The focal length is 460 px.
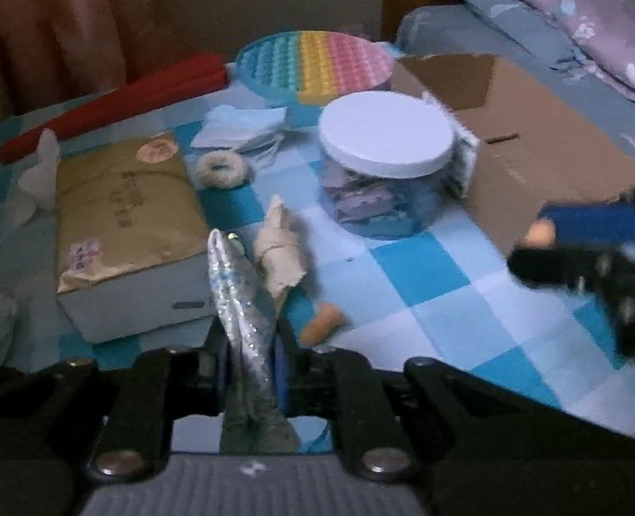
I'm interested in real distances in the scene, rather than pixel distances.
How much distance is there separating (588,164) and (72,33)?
0.599m

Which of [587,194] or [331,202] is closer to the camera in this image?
[331,202]

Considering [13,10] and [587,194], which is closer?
[587,194]

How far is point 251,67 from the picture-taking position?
49.6 centimetres

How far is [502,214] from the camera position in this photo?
300 mm

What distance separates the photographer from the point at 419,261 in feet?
1.024

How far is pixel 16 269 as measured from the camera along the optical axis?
29.0 cm

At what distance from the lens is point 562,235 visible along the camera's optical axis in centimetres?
18.4

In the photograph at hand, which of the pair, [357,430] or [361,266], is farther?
[361,266]

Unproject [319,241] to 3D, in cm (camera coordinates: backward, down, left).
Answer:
(-32.2, -1.1, -0.2)

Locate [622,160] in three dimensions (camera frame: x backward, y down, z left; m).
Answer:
(-0.302, -0.071, -0.251)

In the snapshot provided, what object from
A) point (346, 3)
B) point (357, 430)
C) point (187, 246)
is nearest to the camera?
point (357, 430)

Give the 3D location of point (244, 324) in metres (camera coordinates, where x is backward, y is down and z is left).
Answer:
(-0.129, 0.019, 0.021)

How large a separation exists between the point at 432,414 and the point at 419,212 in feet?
0.818

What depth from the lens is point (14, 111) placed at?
0.546 metres

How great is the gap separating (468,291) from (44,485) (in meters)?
0.283

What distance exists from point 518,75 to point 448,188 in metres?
0.156

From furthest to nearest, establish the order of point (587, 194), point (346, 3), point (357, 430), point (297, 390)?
point (346, 3)
point (587, 194)
point (297, 390)
point (357, 430)

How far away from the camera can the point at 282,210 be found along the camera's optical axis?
306mm

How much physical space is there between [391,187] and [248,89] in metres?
0.265

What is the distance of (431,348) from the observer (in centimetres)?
26.5

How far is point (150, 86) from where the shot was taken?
0.447 m

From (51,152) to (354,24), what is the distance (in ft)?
3.688
